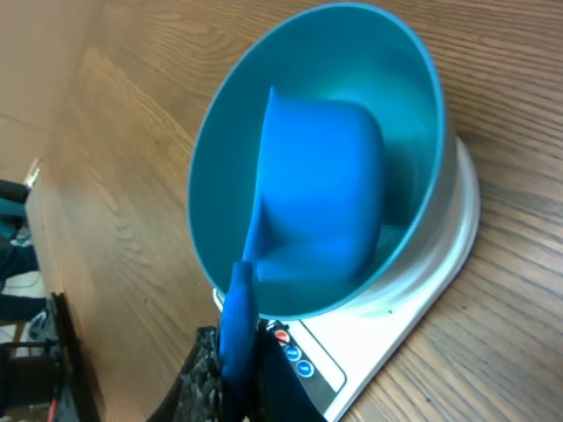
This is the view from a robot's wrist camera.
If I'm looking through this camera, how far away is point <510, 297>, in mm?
Roughly 214 mm.

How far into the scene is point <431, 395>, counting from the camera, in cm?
Roughly 23 cm.

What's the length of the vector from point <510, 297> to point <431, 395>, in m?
Roughly 0.07 m.

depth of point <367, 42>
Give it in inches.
Roughly 8 in.

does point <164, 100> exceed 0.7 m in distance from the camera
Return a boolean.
False

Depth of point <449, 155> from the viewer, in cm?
Roughly 16 cm.

